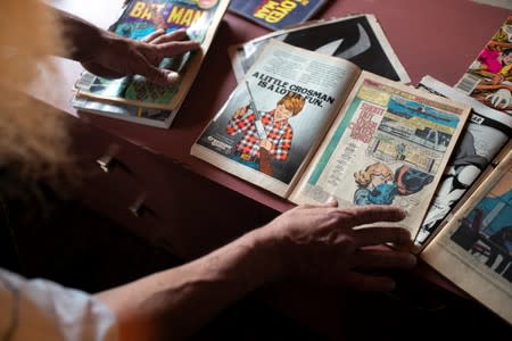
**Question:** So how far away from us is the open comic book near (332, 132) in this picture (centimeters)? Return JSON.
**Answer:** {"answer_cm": 90.5}

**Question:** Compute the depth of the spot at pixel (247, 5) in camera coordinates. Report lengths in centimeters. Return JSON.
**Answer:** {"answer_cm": 106.3}

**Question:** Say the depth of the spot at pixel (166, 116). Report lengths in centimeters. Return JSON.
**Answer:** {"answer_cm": 95.4}

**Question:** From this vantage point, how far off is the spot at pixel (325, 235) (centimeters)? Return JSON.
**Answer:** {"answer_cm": 83.4}

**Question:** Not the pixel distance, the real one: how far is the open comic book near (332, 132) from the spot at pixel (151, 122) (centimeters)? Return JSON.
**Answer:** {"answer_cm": 25.9}

